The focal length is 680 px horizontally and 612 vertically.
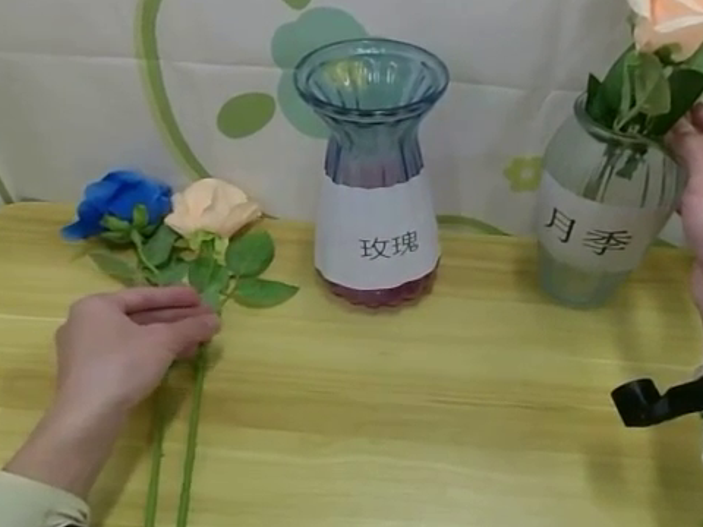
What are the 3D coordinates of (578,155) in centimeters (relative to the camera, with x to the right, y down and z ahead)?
(15.7, -8.3, 45.4)

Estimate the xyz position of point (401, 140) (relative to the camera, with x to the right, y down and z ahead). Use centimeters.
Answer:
(3.5, -9.3, 45.9)

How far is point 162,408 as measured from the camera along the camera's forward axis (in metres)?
0.51

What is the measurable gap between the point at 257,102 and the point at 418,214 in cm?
18.6

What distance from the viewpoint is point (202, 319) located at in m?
0.50

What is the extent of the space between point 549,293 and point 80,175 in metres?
0.45

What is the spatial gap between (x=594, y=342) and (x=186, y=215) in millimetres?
373

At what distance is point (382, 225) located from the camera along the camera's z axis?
50.0cm

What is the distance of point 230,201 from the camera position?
24.57 inches

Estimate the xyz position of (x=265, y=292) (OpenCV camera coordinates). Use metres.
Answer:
(-0.072, 0.027, 0.593)

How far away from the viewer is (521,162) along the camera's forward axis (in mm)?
569

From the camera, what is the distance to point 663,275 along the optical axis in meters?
0.58

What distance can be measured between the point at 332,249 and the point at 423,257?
2.87 inches

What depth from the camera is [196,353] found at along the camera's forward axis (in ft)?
1.79

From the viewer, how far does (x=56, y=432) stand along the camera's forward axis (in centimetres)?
39.9

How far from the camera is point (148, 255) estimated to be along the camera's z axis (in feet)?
2.07
